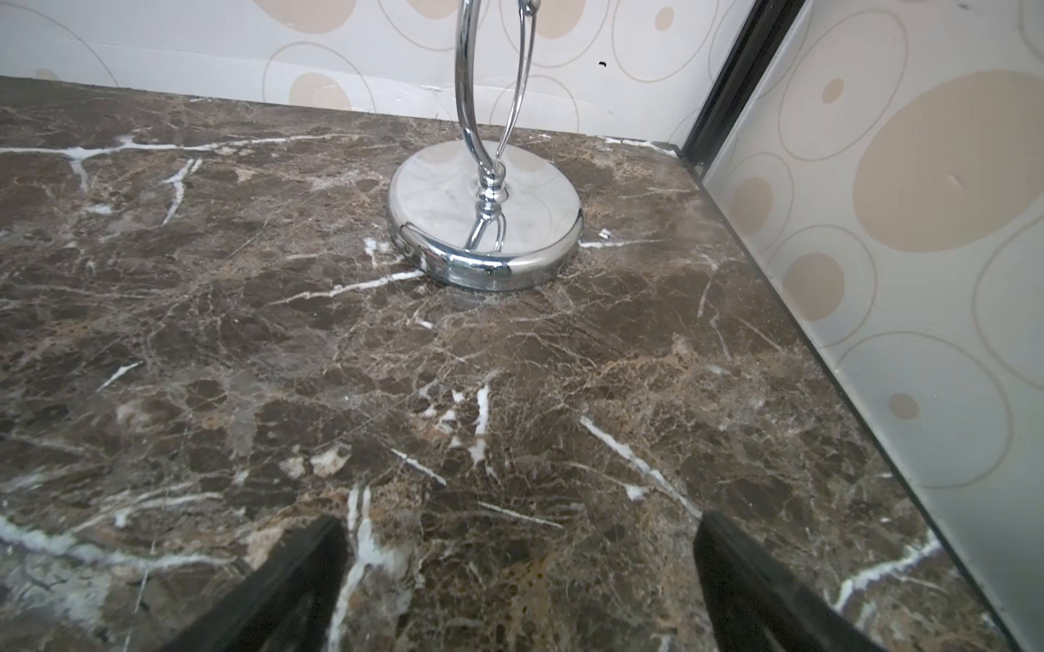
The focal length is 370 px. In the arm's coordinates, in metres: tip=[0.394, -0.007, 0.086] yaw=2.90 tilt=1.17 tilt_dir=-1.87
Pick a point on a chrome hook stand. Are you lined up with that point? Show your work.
Chrome hook stand: pixel (485, 215)
Where the gripper would land if lowered straight down: (497, 578)
Offset right in the picture ~ -0.020 m
Offset up in the picture ~ 0.193 m
Picture right, in the arm's axes = (cos(yaw), sin(yaw)) = (cos(2.90), sin(2.90)) = (-0.971, 0.239)
Picture up, in the arm's axes = (-sin(yaw), cos(yaw)) = (-0.239, -0.971)
Move = offset right * picture right + offset up * picture up = -0.020 * (-0.971, 0.239) + 0.193 * (-0.239, -0.971) = (-0.027, -0.192) m
Target = tip + move = (0.394, -0.007) + (-0.027, -0.192) = (0.367, -0.199) m
Length of the move = sqrt((-0.027)**2 + (-0.192)**2) = 0.194 m
Lined up (within 0.02 m)? 0.194 >= 0.02, so no
